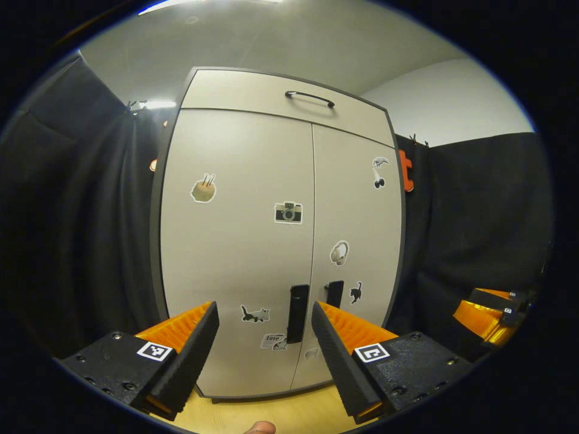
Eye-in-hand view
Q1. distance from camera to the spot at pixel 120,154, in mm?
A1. 394

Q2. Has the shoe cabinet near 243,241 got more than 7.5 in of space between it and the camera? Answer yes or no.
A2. Yes.

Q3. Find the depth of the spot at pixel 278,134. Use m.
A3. 0.319

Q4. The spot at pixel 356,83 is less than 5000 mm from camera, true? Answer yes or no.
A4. Yes.

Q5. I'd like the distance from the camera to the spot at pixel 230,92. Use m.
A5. 0.288

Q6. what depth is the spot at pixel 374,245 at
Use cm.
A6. 38.7

